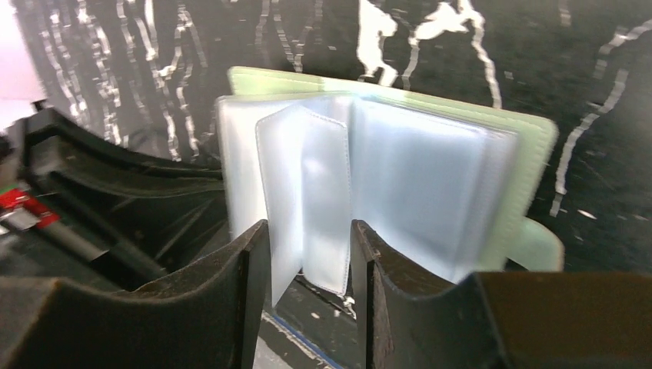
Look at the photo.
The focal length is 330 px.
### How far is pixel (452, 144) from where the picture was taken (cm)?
13.5 centimetres.

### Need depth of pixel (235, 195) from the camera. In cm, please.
17.2 centimetres.

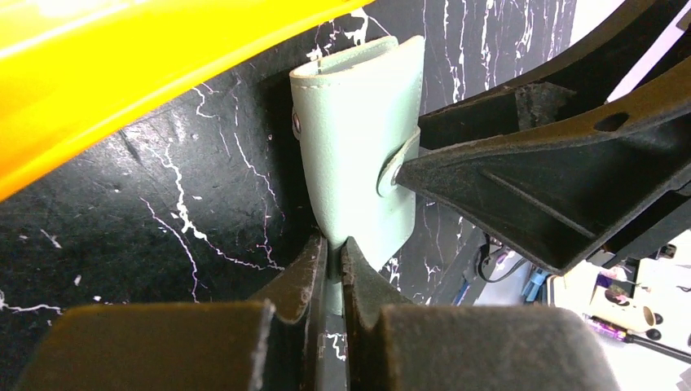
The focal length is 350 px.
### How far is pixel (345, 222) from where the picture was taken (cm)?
13.5 centimetres.

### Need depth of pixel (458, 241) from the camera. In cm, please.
32.1 centimetres.

